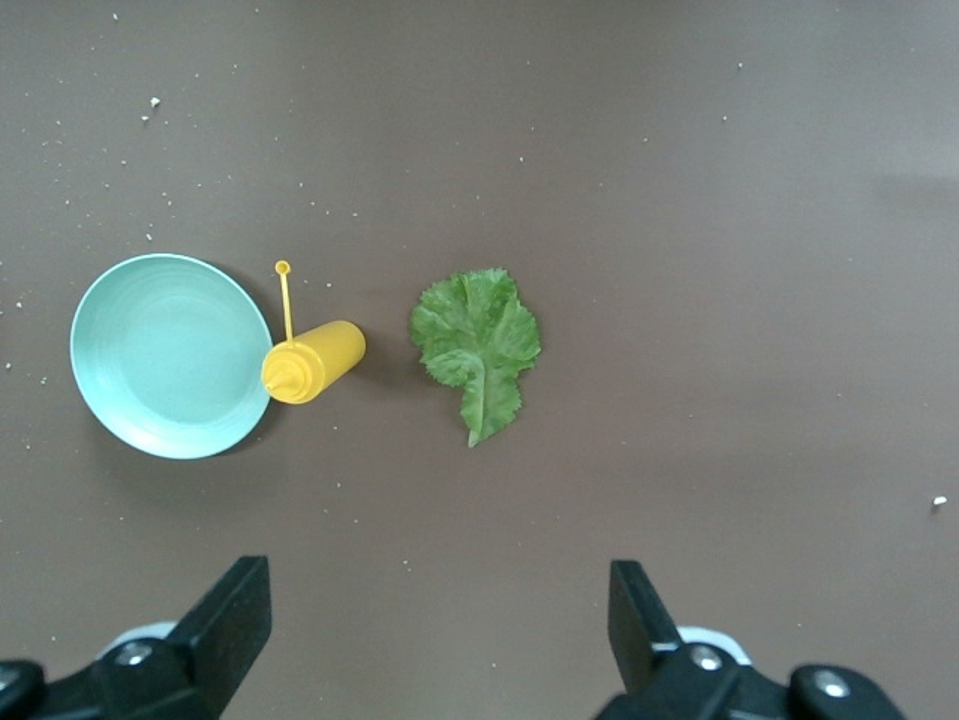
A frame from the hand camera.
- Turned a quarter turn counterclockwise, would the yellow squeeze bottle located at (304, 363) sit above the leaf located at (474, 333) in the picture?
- no
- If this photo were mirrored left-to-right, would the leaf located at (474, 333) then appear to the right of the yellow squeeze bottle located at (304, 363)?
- no
